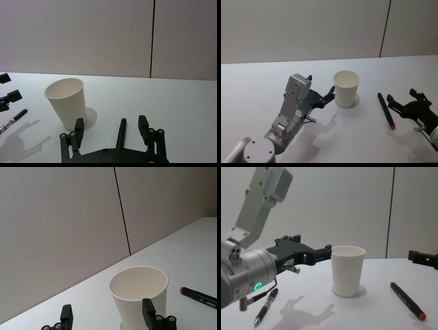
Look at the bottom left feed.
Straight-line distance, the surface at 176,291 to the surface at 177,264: 121 mm.
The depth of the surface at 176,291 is 396 mm.
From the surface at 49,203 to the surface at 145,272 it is 275 mm.
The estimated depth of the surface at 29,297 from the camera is 424 mm.
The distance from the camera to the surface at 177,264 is 497 mm.
